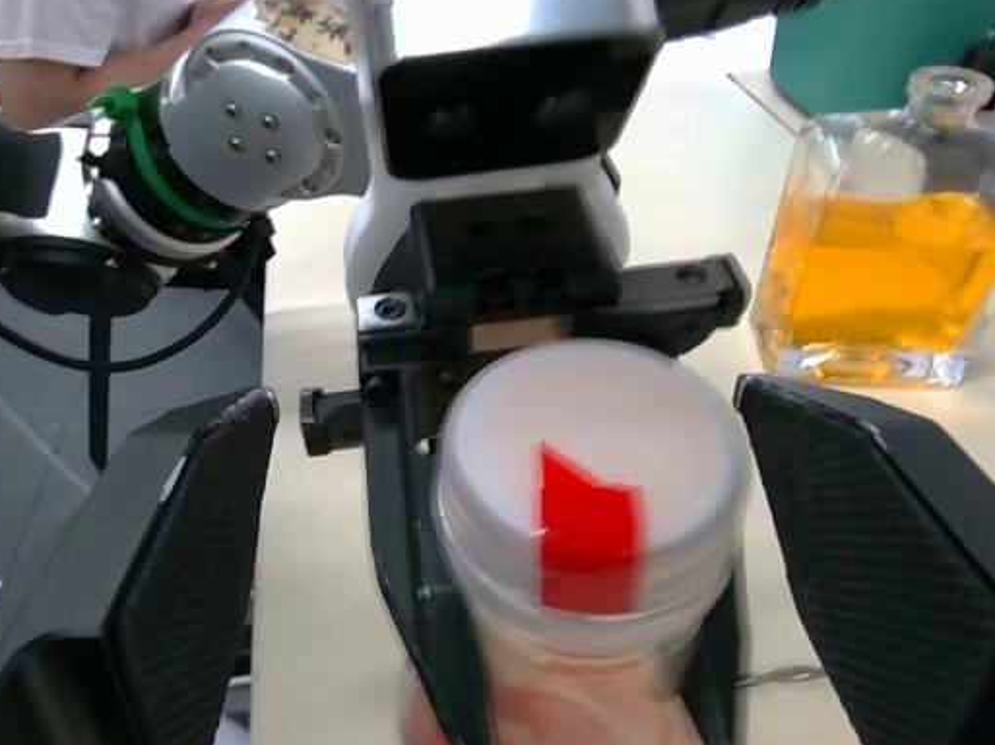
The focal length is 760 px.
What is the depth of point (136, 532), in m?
0.07
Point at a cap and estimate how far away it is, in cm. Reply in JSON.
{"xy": [592, 480], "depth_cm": 8.7}
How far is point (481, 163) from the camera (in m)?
0.14
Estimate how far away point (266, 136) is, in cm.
23.3
